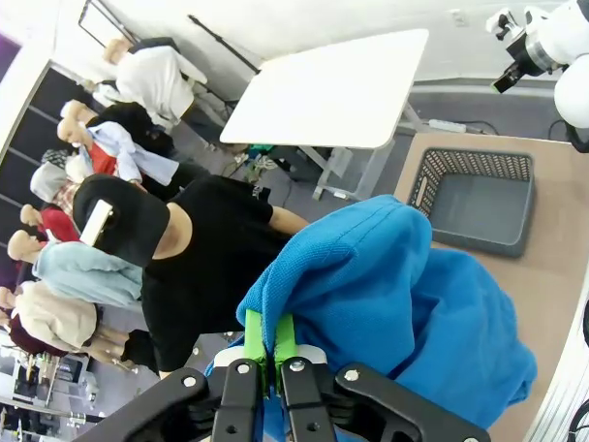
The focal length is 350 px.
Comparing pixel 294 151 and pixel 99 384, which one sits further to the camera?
pixel 99 384

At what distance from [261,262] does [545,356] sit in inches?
30.29

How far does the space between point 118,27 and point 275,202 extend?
7.635 ft

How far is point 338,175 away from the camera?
7.879ft

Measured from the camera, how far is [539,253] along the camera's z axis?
27.05 inches

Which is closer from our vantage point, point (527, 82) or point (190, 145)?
point (527, 82)

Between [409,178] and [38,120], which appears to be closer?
[409,178]

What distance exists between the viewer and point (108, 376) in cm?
365.8

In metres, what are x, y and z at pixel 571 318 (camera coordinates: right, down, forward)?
(0.609, 0.206, 0.578)

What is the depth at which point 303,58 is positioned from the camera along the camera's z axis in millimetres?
1716

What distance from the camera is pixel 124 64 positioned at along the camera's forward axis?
8.138ft

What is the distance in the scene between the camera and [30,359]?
3.594 m

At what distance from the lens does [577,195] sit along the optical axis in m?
0.661

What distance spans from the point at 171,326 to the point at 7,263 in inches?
229.60

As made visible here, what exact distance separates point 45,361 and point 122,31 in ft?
13.172

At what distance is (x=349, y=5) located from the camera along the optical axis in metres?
1.842

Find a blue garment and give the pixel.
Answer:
(367, 284)

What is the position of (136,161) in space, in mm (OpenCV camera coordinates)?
(-1009, -387, 2073)
